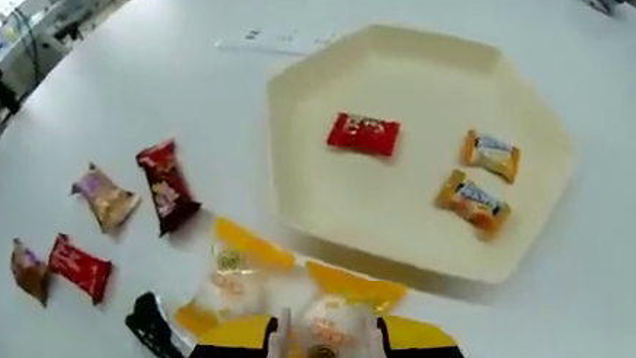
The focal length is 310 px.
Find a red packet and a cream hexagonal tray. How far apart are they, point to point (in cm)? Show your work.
Red packet: pixel (363, 134), depth ≈ 19.9 cm
Cream hexagonal tray: pixel (416, 76), depth ≈ 23.9 cm
Difference in the image plane ≈ 7.5 cm
Depth difference = 23.9 − 19.9 = 4.0 cm
Straight-line distance = √(difference in the image plane² + depth difference²) = √(7.5² + 4.0²) = 8.5 cm
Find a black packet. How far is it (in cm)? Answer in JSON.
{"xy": [154, 325], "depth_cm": 14.7}
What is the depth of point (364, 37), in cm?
24.0
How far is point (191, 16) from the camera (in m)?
0.383
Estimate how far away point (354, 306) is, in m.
0.143
